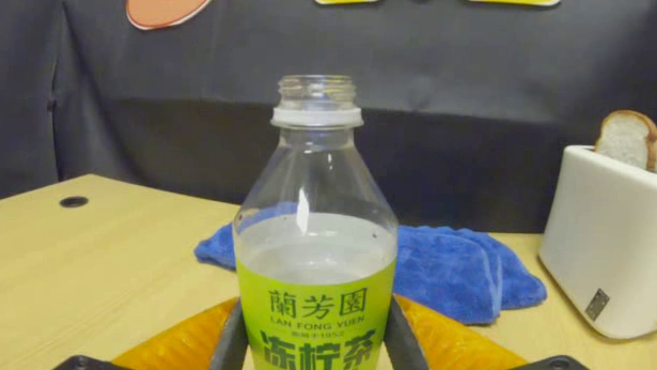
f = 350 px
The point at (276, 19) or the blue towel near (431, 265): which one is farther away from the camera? The point at (276, 19)
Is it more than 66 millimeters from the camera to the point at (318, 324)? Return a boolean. True
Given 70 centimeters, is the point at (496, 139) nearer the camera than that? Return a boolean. True
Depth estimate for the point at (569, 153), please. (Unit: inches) 12.5 inches
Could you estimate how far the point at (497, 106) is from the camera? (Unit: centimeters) 38.5 centimeters
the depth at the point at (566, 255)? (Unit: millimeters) 303 millimeters
